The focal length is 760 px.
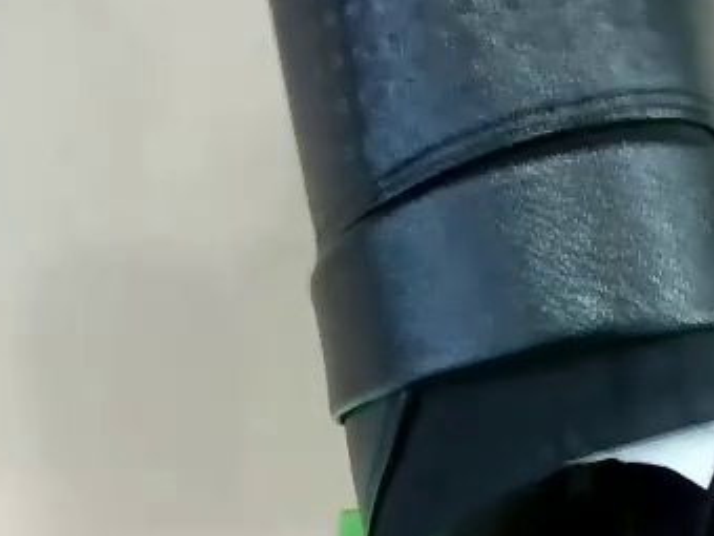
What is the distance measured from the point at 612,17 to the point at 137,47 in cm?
23.6

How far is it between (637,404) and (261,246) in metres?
0.24

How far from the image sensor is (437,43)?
0.319ft

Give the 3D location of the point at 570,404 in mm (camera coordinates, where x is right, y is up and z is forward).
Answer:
(27, -17, 92)

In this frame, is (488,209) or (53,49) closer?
(488,209)

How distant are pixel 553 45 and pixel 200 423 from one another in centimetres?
28.8

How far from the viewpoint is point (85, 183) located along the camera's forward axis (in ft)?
1.01

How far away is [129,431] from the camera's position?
0.35 metres

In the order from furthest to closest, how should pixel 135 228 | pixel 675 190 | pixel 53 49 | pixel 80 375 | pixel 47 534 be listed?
pixel 47 534
pixel 80 375
pixel 135 228
pixel 53 49
pixel 675 190

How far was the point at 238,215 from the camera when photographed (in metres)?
0.31

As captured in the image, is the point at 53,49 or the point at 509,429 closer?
the point at 509,429

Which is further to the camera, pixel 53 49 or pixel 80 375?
pixel 80 375

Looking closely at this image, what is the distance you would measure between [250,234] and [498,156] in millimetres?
228

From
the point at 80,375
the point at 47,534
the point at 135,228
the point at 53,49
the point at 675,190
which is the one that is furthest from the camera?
the point at 47,534

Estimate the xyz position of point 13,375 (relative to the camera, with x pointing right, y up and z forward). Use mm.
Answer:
(-165, -48, 340)

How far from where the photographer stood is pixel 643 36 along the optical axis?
0.10m

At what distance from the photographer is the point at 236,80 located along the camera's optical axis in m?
0.29

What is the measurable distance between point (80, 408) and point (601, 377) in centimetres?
30.6

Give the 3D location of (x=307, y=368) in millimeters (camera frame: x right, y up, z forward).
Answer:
(-22, -44, 334)

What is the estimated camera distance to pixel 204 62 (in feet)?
0.96

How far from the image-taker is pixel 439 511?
0.10 meters

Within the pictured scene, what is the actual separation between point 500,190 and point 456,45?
2.0cm

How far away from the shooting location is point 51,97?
29.6 cm
